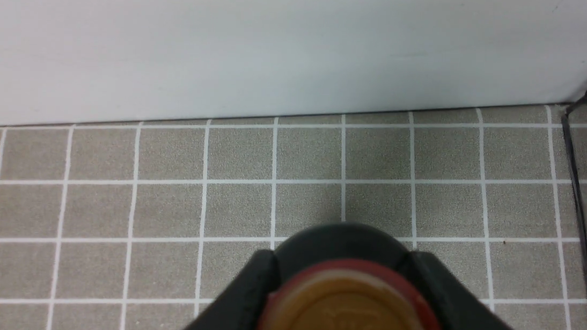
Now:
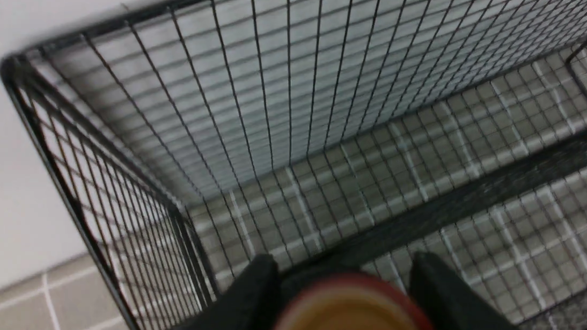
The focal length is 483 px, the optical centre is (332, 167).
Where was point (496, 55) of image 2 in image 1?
out of view
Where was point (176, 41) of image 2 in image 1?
out of view
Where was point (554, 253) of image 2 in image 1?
out of view
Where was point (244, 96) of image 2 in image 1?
out of view
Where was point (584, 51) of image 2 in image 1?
out of view
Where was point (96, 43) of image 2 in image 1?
out of view
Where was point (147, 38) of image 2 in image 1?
out of view
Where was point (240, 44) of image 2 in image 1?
out of view
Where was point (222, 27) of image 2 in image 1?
out of view
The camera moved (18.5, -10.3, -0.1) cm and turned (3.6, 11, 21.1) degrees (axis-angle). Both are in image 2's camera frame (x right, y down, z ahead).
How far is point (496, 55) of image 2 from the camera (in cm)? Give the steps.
Same point in image 1: out of view, so can't triangulate
Estimated depth ≈ 35.9 cm
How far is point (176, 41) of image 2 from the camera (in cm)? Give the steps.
Same point in image 1: out of view, so can't triangulate
Estimated depth ≈ 18.1 cm
